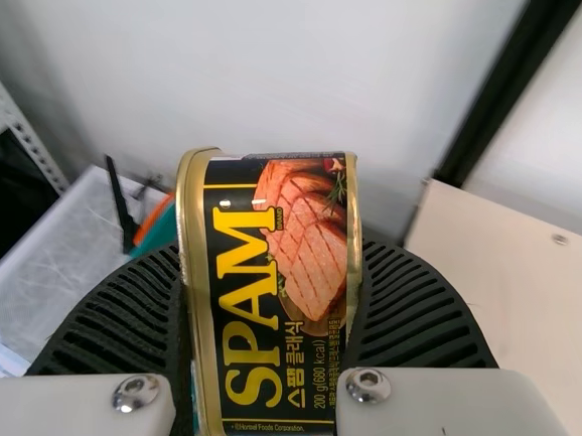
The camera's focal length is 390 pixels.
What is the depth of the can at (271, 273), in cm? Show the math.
Real size ≈ 8.2 cm
Edge pixels: (264, 154), (282, 434)
Size in the image = √((282 − 264)² + (434 − 154)²) = 281 px
Depth = focal length × real size / size in the image = 390 × 8.2 / 281 = 11.4 cm
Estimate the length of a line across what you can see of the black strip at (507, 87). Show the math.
Real size ≈ 3.7 cm
Edge pixels: (489, 75), (520, 96)
Size in the image = √((520 − 489)² + (96 − 75)²) = 37 px
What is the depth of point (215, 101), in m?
0.637
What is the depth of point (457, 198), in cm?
50.0
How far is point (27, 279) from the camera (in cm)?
70.5
